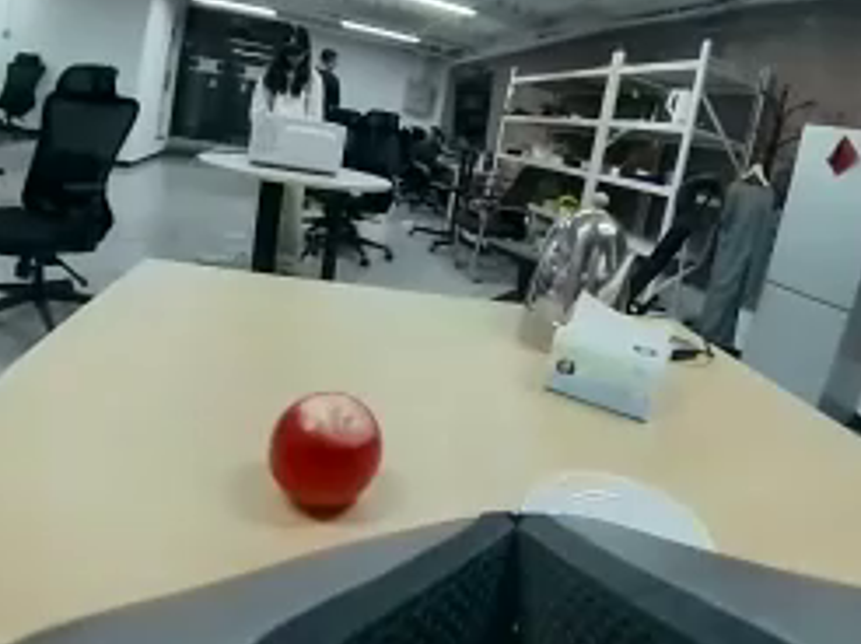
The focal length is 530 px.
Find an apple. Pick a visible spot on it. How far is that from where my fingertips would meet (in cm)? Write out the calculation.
Where the fingertips would meet: at (541, 508), depth ≈ 11.0 cm
Apple: at (327, 453), depth ≈ 32.1 cm
Ahead = object depth - fingertip depth = 32.1 - 11.0 = 21.1 cm
Right of the fingertips ≈ -12.3 cm
Down from the fingertips ≈ 6.8 cm
Distance = √(ahead² + right² + down²) = √(21.1² + (-12.3)² + 6.8²) = 25.4 cm
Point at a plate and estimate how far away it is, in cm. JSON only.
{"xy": [628, 509], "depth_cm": 40.2}
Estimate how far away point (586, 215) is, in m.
0.776
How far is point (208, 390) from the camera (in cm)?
45.4
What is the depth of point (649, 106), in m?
4.119
